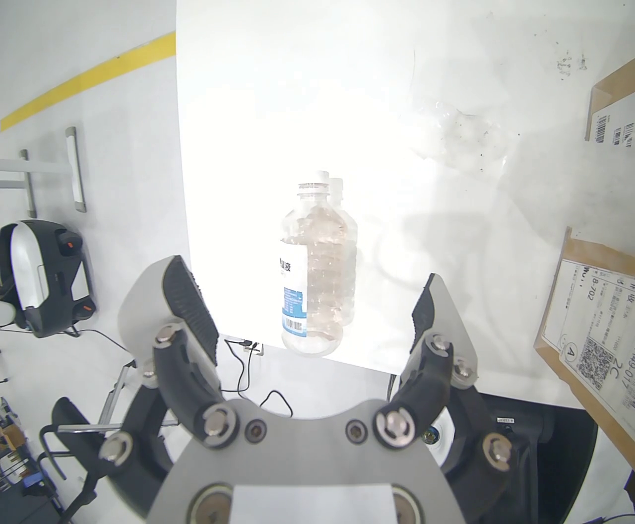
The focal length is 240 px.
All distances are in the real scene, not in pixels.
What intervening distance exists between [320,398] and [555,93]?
1.169m

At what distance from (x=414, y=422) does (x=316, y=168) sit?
241mm

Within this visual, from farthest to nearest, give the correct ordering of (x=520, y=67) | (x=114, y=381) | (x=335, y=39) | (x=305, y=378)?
1. (x=114, y=381)
2. (x=305, y=378)
3. (x=335, y=39)
4. (x=520, y=67)

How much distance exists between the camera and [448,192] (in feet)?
0.706

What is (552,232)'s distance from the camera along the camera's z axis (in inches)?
7.63

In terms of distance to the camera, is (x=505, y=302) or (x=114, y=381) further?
(x=114, y=381)

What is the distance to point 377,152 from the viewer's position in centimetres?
22.8

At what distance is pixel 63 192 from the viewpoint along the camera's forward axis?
1.372 metres

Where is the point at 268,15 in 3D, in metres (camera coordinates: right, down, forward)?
(-0.043, -0.262, 0.233)

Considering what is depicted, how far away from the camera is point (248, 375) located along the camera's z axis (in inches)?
46.00

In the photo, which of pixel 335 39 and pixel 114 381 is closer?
pixel 335 39

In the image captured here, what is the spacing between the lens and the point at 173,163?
105.5 centimetres

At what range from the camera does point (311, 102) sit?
0.783 feet

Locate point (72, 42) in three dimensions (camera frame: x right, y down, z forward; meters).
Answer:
(-1.319, -1.237, 1.128)

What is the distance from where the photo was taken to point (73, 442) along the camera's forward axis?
1045mm

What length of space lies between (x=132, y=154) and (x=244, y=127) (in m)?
1.235

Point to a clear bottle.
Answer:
[317,268]

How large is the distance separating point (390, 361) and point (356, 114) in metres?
0.266
